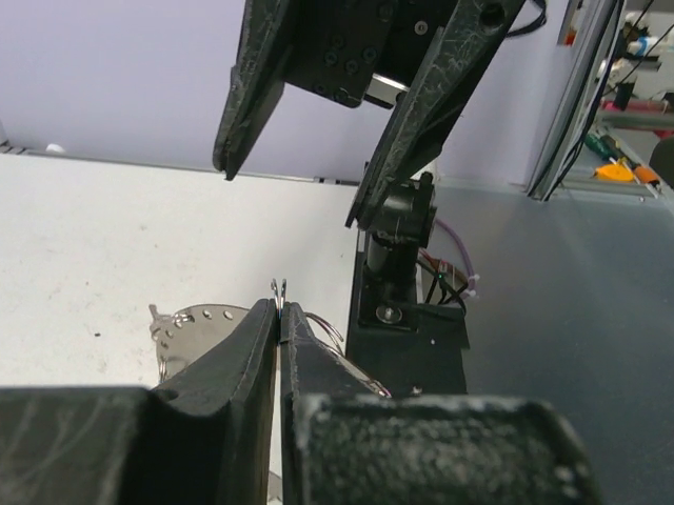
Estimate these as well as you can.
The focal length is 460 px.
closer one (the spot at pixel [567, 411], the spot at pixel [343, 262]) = the spot at pixel [567, 411]
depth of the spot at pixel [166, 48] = 75 cm
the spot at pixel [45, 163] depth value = 80 cm
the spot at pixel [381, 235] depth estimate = 52 cm
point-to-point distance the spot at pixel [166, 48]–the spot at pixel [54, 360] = 55 cm
